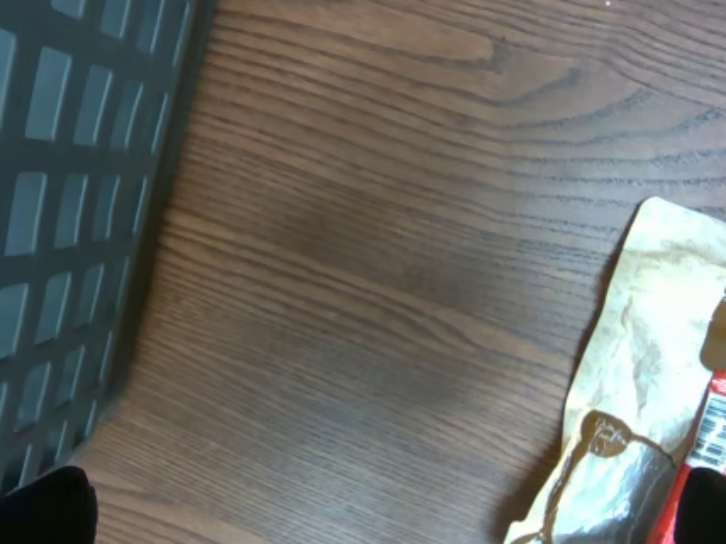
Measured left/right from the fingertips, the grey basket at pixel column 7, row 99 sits 93 mm left.
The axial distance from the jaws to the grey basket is 77 mm.
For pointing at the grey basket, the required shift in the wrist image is up.
